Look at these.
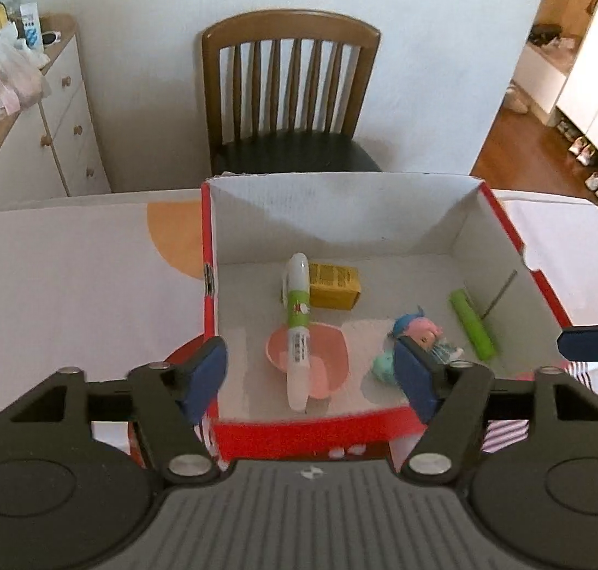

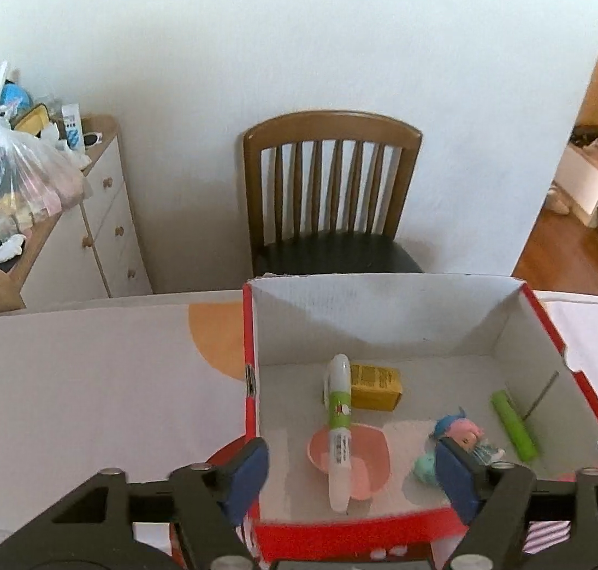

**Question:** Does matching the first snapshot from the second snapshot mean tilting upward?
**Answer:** no

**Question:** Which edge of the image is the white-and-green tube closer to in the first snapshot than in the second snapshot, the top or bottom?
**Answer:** top

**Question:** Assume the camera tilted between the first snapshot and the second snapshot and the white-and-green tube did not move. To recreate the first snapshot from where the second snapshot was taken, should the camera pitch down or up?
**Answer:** down

